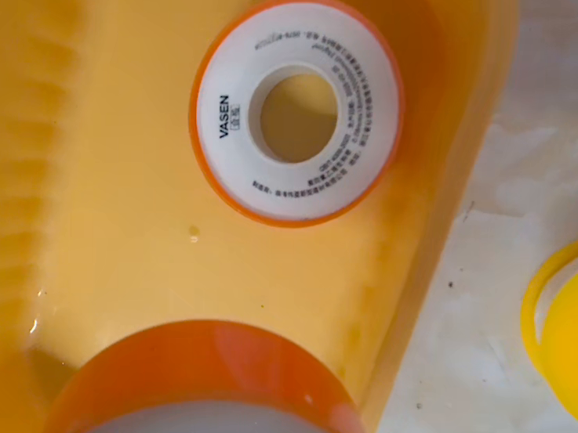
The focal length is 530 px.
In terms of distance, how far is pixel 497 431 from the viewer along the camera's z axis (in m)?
0.206

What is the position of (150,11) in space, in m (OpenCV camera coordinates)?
(-0.057, -0.078, 0.212)

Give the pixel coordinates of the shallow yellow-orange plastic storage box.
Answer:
(85, 178)

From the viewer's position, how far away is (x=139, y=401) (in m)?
0.087

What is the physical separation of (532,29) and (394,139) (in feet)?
0.190

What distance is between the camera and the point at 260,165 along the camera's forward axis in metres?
0.189

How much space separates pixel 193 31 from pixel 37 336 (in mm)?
147

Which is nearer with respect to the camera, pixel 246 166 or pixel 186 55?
pixel 246 166

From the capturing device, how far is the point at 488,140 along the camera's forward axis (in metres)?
0.197

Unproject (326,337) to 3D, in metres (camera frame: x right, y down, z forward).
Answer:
(0.013, 0.045, 0.213)

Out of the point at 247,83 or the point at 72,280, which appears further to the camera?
the point at 72,280

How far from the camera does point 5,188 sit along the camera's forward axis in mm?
198

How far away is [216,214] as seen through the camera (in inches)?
8.48

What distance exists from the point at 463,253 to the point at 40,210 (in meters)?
0.173

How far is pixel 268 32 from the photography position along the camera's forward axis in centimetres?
18.5

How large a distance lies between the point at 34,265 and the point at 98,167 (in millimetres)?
52

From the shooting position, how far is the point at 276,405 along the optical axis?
0.292 feet

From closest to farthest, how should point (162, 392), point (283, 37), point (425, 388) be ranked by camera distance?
point (162, 392), point (283, 37), point (425, 388)
